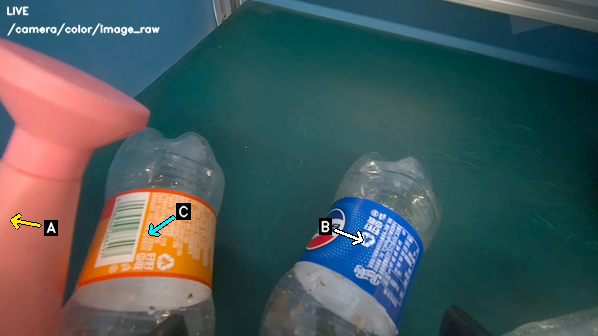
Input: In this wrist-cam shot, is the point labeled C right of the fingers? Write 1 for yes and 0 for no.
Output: 0
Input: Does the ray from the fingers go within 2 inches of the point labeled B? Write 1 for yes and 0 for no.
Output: 1
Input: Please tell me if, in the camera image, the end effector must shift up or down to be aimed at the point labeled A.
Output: up
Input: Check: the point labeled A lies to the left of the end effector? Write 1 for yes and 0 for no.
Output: 1
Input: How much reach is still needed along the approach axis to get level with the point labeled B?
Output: 1.2 inches
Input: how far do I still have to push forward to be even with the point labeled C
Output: 1.1 inches
